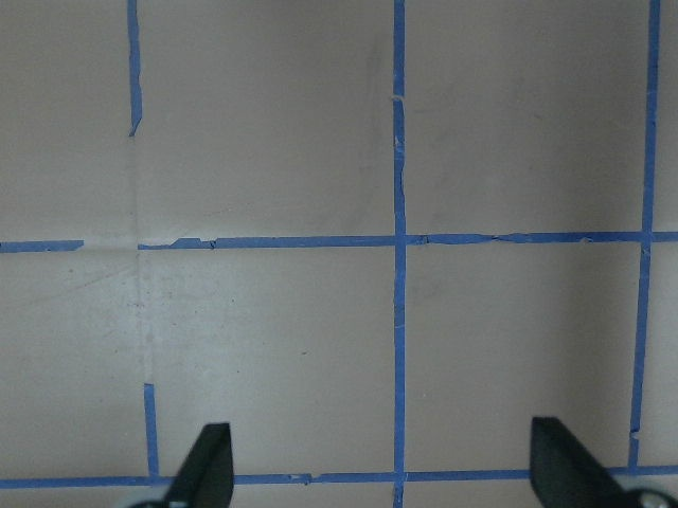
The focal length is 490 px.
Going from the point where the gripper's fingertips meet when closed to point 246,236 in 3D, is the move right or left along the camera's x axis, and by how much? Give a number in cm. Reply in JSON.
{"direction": "left", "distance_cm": 10.2}

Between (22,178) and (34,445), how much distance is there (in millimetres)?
263

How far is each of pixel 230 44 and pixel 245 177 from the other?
0.120 m

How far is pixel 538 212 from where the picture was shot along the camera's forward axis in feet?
1.540

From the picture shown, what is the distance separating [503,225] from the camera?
0.470 metres

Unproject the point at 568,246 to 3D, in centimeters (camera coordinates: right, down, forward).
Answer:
(21.8, -0.8, 47.3)

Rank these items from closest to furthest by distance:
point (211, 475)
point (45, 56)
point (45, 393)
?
point (211, 475) → point (45, 56) → point (45, 393)

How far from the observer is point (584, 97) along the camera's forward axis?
459 mm

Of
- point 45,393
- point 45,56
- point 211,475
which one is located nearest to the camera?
point 211,475

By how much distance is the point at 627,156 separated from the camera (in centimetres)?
46.5

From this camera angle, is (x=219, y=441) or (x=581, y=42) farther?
(x=581, y=42)

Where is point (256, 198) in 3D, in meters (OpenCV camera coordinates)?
(-0.080, -0.053, 0.465)

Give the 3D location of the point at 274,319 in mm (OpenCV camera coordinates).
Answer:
(-64, 63, 477)

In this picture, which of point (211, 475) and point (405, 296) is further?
point (405, 296)

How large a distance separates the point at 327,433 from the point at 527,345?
0.214 meters

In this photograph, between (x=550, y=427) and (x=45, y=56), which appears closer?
(x=550, y=427)

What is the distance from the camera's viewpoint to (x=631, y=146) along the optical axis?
46.4cm

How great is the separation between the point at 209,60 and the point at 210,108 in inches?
1.68

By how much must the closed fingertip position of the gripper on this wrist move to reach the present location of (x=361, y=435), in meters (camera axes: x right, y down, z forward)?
(0.009, 0.123, 0.330)

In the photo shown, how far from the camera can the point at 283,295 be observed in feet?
1.559

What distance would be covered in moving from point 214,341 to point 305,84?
25.9 cm

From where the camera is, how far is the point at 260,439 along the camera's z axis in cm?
49.0

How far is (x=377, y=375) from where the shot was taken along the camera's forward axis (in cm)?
48.4

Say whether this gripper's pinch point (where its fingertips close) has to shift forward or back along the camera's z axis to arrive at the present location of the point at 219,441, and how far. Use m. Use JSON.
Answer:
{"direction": "back", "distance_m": 0.027}

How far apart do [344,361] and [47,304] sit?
0.292 metres

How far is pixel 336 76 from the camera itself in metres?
0.454

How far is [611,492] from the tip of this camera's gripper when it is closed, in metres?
0.071
